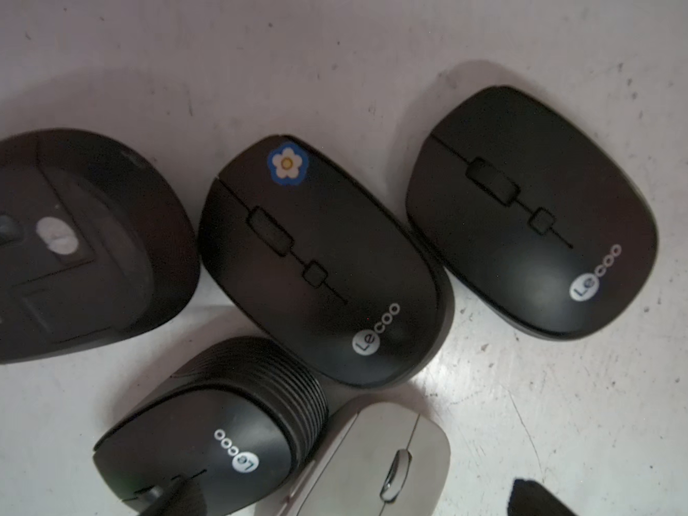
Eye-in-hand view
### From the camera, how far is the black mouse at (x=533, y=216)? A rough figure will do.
0.11 m

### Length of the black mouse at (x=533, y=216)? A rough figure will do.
0.09 m

